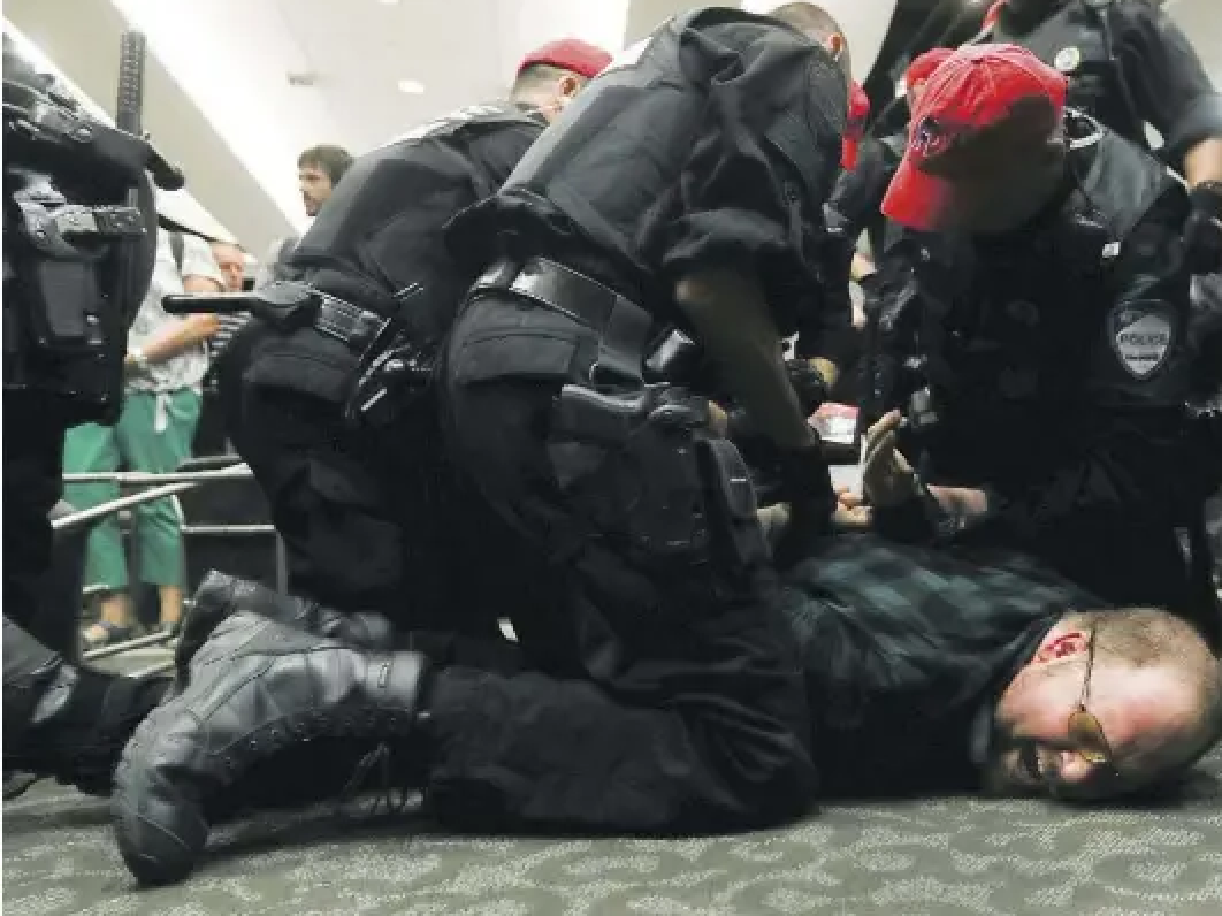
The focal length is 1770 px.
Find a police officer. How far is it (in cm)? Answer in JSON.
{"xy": [613, 461], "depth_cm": 157.1}
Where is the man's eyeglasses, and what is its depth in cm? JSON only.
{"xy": [1087, 721], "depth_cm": 161.2}
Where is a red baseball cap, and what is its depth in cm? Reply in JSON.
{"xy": [972, 127], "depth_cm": 172.0}
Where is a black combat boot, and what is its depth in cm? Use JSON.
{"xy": [251, 730], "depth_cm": 154.8}
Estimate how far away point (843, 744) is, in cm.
173.1
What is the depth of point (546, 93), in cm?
197.6
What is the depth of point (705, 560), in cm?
159.2
